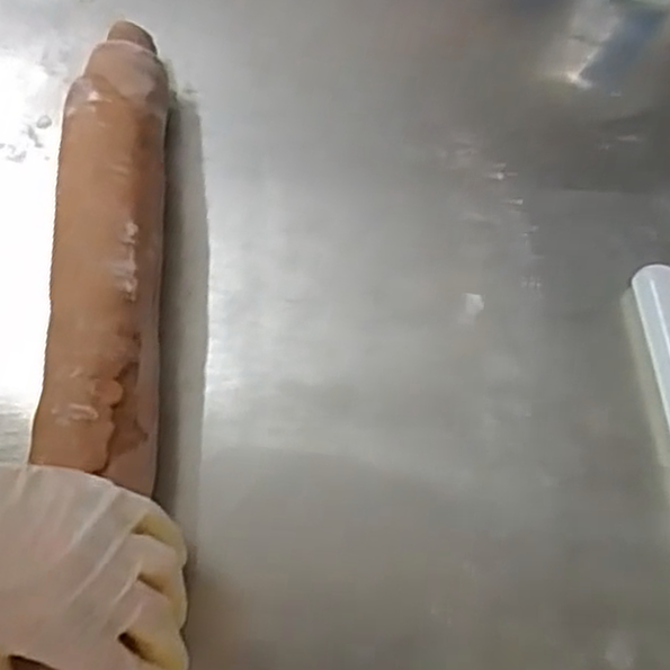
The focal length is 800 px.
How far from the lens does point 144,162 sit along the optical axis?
473 mm

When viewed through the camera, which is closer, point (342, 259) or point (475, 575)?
point (475, 575)

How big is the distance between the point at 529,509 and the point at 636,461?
0.065 metres

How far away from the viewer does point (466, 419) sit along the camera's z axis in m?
0.457

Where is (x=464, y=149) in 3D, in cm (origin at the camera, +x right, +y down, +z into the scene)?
(8.7, -12.4, 52.3)

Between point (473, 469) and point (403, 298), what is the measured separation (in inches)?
4.31

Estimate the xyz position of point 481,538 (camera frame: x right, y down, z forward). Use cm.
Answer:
(7.8, 10.7, 43.7)

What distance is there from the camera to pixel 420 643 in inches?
16.96

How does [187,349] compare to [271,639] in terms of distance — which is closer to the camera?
[271,639]

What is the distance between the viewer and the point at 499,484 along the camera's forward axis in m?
0.444

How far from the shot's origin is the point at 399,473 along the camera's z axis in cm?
45.5

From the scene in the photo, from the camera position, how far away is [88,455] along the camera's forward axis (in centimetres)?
41.0

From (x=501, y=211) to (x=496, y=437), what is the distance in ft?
0.485

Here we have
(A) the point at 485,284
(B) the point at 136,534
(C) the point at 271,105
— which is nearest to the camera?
(B) the point at 136,534

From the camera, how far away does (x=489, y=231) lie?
1.652 feet

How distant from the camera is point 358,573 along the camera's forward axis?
0.447 meters

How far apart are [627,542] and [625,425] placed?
6.2cm

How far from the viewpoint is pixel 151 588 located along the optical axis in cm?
37.6

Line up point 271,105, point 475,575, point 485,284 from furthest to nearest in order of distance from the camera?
point 271,105 > point 485,284 > point 475,575

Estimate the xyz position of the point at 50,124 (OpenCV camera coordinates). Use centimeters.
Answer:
(-19.5, -14.5, 54.9)

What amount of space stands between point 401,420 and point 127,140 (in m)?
0.230

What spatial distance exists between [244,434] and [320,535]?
6.9cm

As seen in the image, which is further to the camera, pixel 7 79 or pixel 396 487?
pixel 7 79
